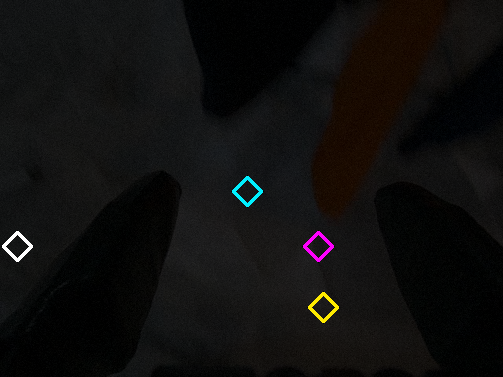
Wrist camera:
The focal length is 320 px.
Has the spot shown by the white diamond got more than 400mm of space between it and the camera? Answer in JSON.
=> {"value": true}
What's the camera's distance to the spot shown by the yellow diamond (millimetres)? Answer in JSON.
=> {"value_mm": 742}
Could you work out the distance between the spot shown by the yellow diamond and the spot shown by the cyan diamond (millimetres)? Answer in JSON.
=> {"value_mm": 335}
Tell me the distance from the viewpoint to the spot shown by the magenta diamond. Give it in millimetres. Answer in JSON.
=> {"value_mm": 794}
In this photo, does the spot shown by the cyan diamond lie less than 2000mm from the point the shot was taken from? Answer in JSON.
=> {"value": true}
